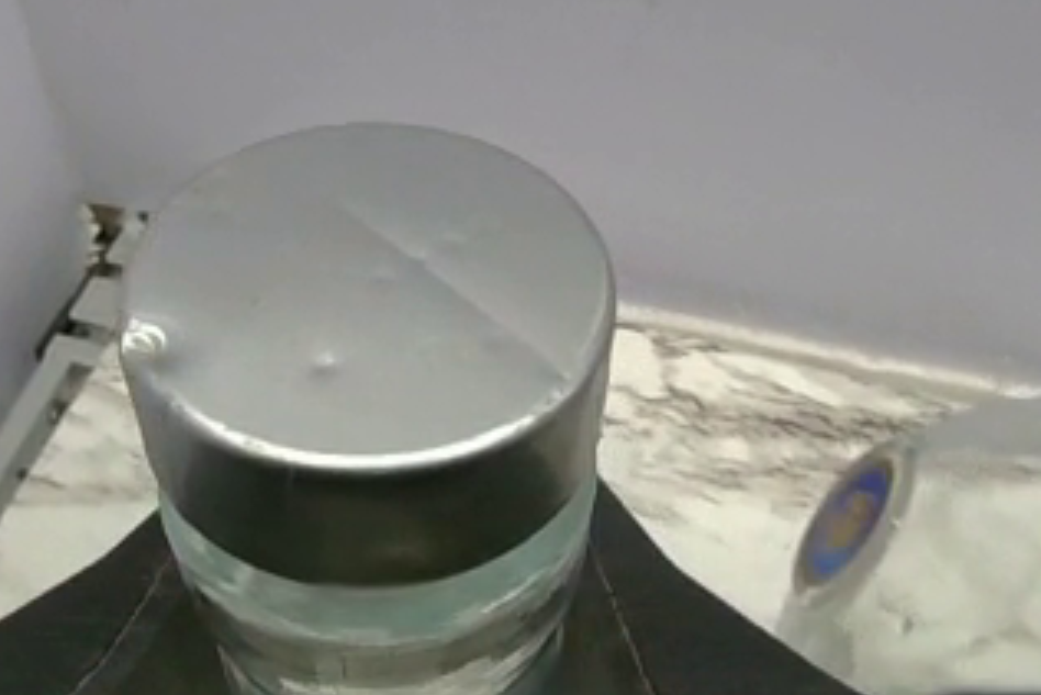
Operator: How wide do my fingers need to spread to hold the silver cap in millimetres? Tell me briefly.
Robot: It's about 36 mm across.
